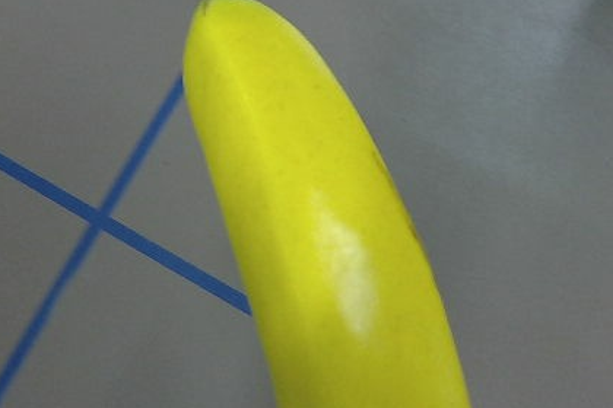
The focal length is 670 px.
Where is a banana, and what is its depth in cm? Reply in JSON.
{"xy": [346, 305], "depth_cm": 13.8}
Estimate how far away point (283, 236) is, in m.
0.15
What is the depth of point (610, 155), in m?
0.47
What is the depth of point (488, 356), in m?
0.43
